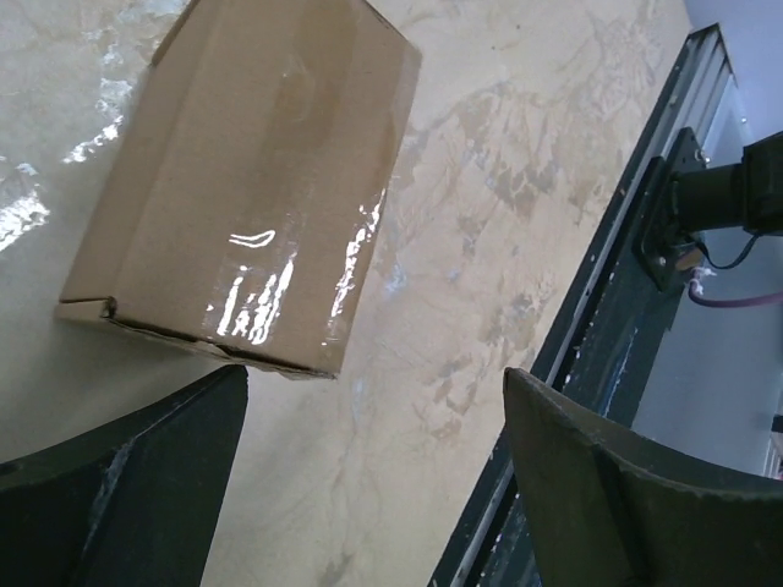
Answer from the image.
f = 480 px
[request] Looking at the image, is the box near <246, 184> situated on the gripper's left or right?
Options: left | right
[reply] left
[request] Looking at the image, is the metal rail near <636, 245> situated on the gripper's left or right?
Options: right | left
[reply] right
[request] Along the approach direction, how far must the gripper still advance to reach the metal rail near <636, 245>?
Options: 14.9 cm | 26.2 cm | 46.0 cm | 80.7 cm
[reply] 26.2 cm
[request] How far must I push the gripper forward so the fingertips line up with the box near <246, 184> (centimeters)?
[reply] 1.8 cm
